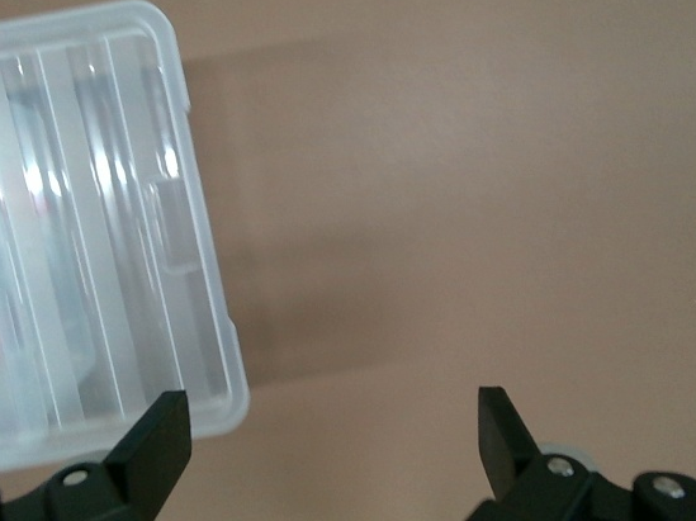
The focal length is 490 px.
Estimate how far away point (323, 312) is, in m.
0.633
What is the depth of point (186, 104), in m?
0.453
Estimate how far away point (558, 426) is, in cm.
65.1
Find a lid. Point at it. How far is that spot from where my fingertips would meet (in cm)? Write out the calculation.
Where the fingertips would meet: at (334, 397), depth ≈ 16.4 cm
Lid: at (91, 304), depth ≈ 48.3 cm
Forward = object depth - fingertip depth = 48.3 - 16.4 = 31.9 cm
Right of the fingertips ≈ -26.2 cm
Down from the fingertips ≈ 2.6 cm
Straight-line distance = √(forward² + right² + down²) = √(31.9² + (-26.2)² + 2.6²) = 41.4 cm
